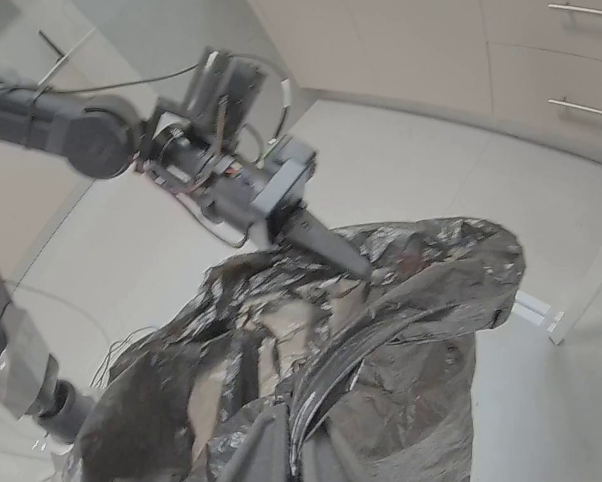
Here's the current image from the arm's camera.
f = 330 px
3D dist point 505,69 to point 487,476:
33.6 inches
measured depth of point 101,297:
55.2 inches
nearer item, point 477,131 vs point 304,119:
Point 477,131
